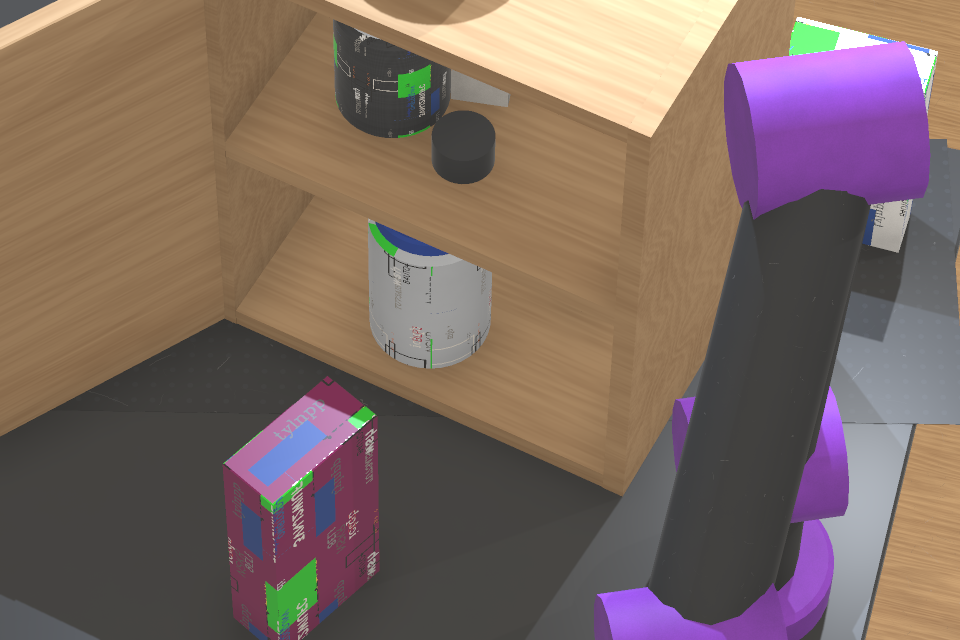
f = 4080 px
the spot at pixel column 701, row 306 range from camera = 8.8 feet
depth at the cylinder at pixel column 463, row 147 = 8.4 feet
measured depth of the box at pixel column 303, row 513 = 8.2 feet
